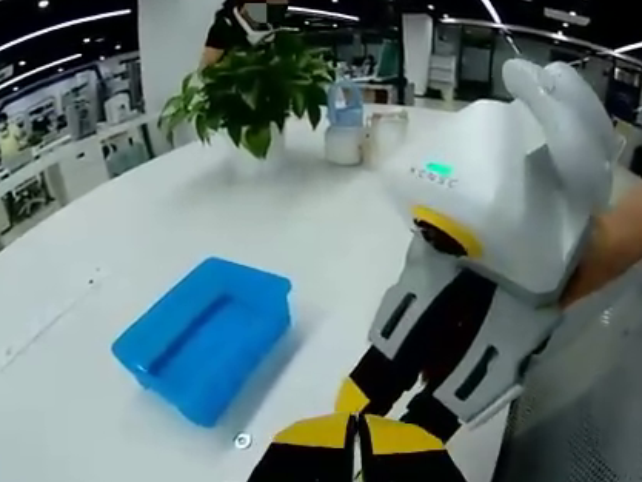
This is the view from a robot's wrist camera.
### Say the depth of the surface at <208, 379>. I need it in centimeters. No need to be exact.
23

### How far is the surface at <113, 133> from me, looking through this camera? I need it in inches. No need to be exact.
83

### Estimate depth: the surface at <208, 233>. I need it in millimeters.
529

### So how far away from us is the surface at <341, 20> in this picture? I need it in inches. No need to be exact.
177

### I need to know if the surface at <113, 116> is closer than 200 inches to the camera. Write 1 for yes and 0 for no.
1

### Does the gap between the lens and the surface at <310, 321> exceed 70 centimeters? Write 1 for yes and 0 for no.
0

